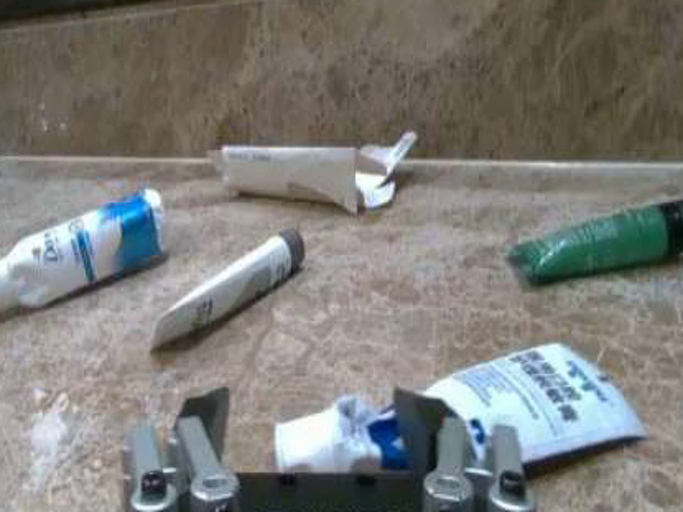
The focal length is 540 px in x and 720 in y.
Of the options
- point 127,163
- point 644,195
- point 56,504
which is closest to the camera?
point 56,504

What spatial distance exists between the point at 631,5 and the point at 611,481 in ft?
1.008

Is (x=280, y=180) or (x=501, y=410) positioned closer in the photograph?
(x=501, y=410)

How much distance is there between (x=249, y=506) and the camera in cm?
13.2

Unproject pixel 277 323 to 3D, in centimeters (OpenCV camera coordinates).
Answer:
(-4.1, 3.1, 33.1)

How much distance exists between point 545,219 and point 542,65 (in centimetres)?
11.1

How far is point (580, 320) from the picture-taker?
0.311m

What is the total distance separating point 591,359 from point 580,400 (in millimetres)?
46

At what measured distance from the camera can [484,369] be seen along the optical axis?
0.858ft

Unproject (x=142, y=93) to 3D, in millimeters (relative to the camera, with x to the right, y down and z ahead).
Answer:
(-221, -135, 569)

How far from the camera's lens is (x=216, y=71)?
1.761 ft

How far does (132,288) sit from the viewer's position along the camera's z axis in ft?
1.233

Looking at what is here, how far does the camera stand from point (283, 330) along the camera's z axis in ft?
1.071

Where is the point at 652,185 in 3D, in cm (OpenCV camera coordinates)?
(23.5, -4.1, 43.3)

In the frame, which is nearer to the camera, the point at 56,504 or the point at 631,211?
the point at 56,504

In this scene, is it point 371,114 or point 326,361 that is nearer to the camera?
point 326,361

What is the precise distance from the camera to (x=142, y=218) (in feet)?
1.251

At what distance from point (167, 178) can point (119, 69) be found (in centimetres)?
11.7

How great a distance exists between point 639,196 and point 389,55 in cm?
21.5

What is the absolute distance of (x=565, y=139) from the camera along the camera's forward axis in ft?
1.536

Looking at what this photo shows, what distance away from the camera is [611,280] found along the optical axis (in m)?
0.339

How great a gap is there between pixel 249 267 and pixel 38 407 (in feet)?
0.451

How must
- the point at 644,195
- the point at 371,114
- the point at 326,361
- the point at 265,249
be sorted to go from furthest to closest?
1. the point at 371,114
2. the point at 644,195
3. the point at 265,249
4. the point at 326,361
